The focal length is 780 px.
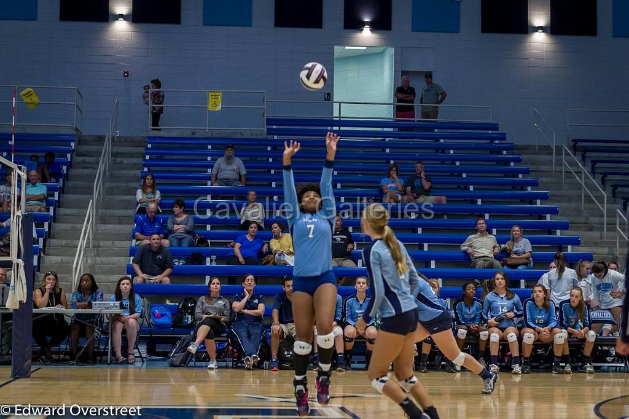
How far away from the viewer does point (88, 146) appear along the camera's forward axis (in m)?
18.8

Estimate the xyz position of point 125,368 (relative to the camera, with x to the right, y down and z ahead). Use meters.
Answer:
(-2.72, 2.29, 11.22)

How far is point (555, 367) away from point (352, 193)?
20.7 feet

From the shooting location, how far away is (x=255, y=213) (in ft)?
49.3

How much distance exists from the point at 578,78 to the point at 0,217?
52.3 ft

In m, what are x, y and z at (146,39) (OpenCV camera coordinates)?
(-4.48, -4.53, 20.77)

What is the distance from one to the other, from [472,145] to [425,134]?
1.18 m

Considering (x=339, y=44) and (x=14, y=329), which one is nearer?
(x=14, y=329)

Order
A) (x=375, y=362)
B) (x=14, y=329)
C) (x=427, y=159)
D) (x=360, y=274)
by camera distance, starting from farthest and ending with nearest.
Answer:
(x=427, y=159) → (x=360, y=274) → (x=14, y=329) → (x=375, y=362)

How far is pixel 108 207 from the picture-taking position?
16703 millimetres

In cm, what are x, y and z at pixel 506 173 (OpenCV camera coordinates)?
(443, -83, 1795)

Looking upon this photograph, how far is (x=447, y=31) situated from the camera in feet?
70.3

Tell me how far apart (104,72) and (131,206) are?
217 inches

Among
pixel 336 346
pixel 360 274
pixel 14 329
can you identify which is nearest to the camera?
pixel 14 329

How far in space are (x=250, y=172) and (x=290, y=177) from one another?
11.0 meters

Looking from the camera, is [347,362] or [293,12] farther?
[293,12]

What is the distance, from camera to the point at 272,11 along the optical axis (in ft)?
69.6

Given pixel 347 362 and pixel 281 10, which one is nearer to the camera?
pixel 347 362

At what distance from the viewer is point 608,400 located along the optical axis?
8.91 metres

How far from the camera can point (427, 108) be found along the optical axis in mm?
20672

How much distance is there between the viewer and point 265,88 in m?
20.9

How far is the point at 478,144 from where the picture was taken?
752 inches

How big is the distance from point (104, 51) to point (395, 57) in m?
7.82
